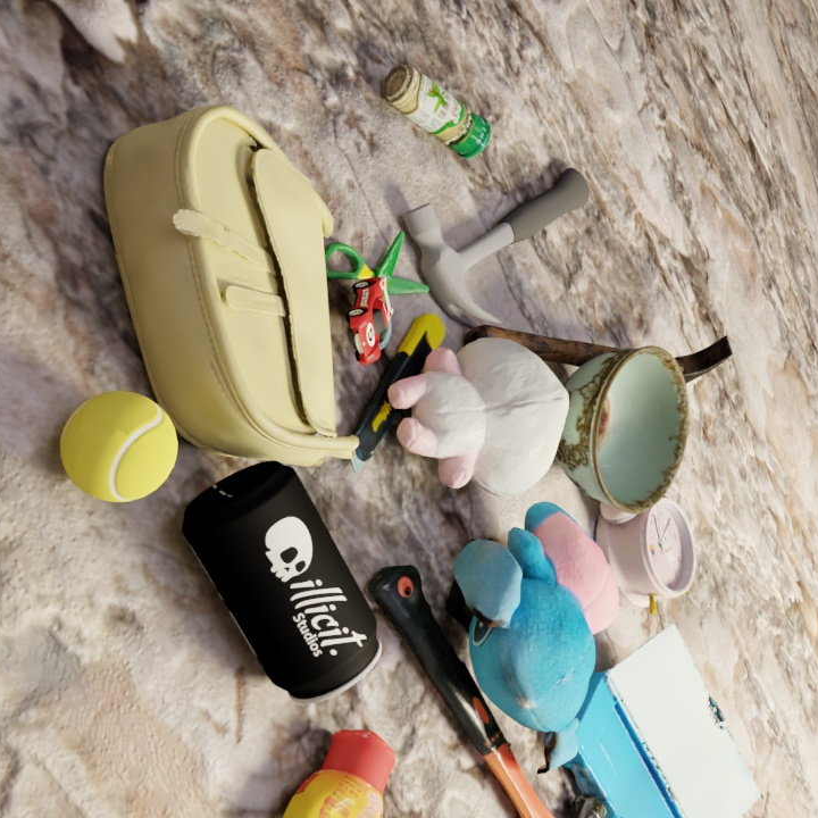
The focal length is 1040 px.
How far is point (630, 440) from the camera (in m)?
0.957
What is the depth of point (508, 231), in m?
1.005
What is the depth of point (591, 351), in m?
1.022
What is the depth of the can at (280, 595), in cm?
68.2
